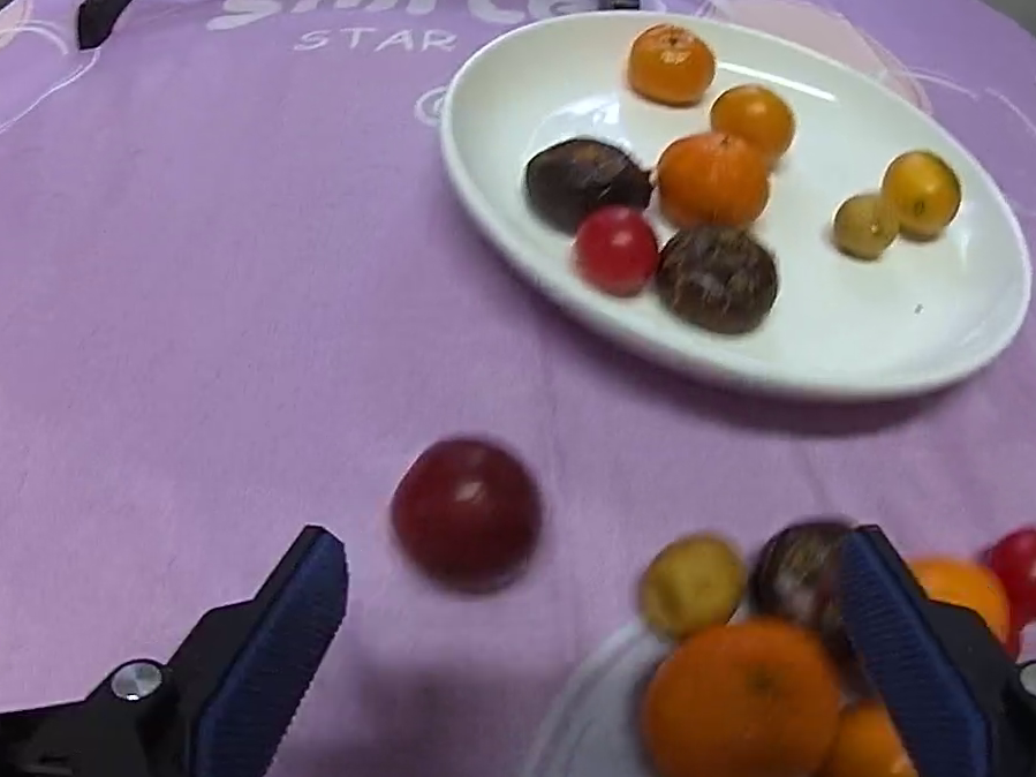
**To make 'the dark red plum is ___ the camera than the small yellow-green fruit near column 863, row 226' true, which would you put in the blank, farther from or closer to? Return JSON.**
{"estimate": "closer to"}

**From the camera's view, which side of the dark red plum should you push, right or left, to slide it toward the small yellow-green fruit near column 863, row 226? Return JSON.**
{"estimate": "left"}

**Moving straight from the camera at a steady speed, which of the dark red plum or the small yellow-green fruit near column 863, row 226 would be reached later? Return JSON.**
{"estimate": "the small yellow-green fruit"}

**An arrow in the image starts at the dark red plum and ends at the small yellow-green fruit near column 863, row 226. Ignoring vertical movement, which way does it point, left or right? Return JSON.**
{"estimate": "right"}

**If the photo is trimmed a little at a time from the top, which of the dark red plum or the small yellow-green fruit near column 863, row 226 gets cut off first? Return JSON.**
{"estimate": "the small yellow-green fruit"}

